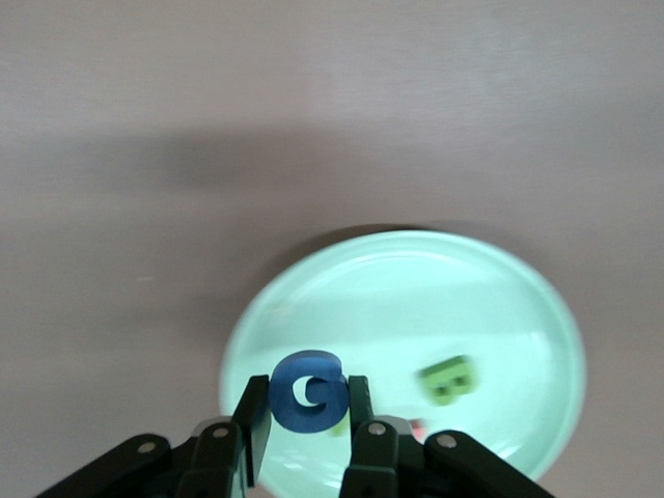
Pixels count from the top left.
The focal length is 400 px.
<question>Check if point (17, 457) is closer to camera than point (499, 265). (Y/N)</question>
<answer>N</answer>
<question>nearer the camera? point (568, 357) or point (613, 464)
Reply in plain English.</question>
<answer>Point (568, 357), it seems.</answer>
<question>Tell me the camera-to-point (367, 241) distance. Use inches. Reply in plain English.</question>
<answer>About 7.7 in.</answer>
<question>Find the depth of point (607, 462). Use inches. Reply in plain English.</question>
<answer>Point (607, 462) sits about 10.5 in away.</answer>
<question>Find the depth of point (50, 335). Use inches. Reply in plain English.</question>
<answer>Somewhere near 9.7 in.</answer>
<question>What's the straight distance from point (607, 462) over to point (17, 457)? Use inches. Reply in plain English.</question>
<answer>Best guess: 15.8 in.</answer>
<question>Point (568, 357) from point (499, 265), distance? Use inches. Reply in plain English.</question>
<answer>Best guess: 2.6 in.</answer>
